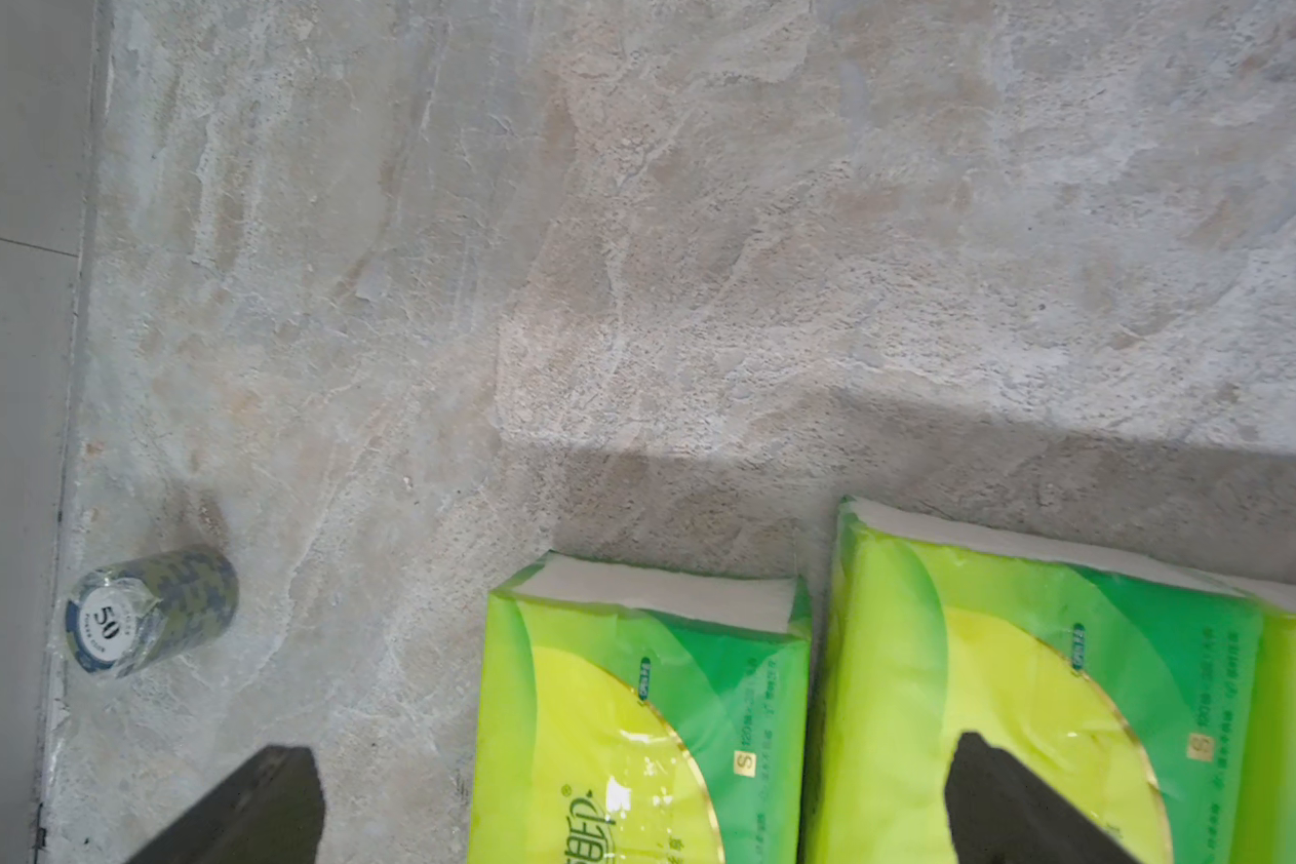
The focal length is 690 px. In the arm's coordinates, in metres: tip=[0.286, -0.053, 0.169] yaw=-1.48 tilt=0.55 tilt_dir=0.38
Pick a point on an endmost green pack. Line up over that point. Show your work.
Endmost green pack: at (646, 669)
Where the gripper would land: (715, 555)
Offset right in the picture ~ -0.015 m
Offset up in the picture ~ -0.018 m
Picture right, in the arm's axes = (cos(yaw), sin(yaw)) = (cos(-1.48), sin(-1.48)) = (0.091, -0.996)
Picture up, in the arm's axes = (-sin(yaw), cos(yaw)) = (0.996, 0.091)
Move = offset right * picture right + offset up * picture up = -0.015 * (0.091, -0.996) + (-0.018) * (0.996, 0.091) = (-0.019, 0.013) m
New position = tip + move = (0.286, -0.053) + (-0.019, 0.013) = (0.267, -0.040) m
Length of the move = sqrt((-0.019)**2 + 0.013**2) = 0.023 m
Already lined up (within 0.02 m)? 0.023 >= 0.02, so no
